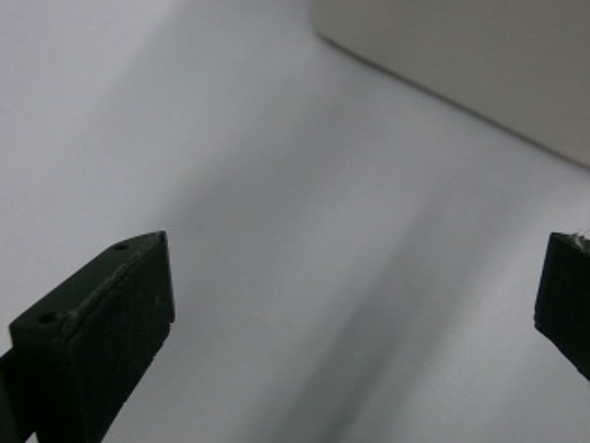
(1) Of the surface at (x=89, y=205) and the box wall at pixel (x=528, y=74), which lies nearer to the camera? Answer in a sentence.
Solution: The box wall at pixel (x=528, y=74) is in front.
(2) Give me the range from the camera to the surface at (x=578, y=222). Tell me briefly.
Solution: Estimated at 162 millimeters.
(3) Depth of the surface at (x=581, y=408) from the viewer? Tell me briefly.
Solution: Somewhere near 149 millimeters.
